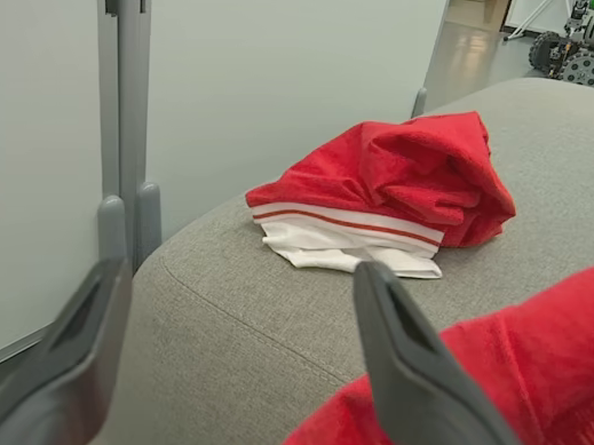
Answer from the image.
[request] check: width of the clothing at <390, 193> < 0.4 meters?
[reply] Yes
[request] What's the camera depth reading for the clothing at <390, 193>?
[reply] About 0.394 meters from the camera.
